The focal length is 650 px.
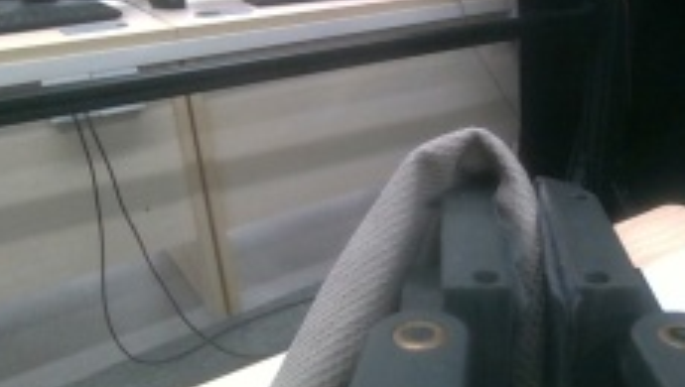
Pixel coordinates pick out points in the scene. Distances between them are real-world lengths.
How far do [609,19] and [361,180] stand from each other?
29.11 inches

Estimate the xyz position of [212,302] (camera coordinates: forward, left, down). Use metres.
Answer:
(1.692, 0.313, 0.272)

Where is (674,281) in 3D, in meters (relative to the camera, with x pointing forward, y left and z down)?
(0.543, -0.299, 0.080)

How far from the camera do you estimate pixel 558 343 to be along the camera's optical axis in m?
0.077

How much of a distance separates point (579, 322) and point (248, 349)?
1555mm

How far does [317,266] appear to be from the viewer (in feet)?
6.091

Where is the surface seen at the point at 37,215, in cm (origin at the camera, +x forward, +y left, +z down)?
(136.0, 57.7, 4.3)

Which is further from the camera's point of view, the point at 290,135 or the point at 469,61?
the point at 469,61

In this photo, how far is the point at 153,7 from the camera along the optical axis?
5.149ft

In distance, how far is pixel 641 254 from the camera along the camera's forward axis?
62.4cm

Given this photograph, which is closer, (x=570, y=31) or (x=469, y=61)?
(x=570, y=31)

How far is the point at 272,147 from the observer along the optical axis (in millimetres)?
1589

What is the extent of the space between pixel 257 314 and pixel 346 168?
43.0 cm

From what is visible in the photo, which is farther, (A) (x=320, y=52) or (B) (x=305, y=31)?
(B) (x=305, y=31)

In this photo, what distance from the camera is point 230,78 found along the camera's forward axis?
3.544ft

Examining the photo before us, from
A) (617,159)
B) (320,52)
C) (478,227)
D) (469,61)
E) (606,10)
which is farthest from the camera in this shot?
(469,61)

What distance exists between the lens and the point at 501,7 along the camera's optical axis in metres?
1.731

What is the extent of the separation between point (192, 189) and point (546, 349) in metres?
1.478

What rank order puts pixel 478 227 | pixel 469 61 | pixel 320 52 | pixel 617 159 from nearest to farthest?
1. pixel 478 227
2. pixel 320 52
3. pixel 617 159
4. pixel 469 61

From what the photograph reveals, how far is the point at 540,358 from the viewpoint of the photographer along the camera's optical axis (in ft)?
0.271

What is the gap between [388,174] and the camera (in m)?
1.765

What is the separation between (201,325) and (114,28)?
0.716 meters

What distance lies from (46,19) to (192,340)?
0.769 m
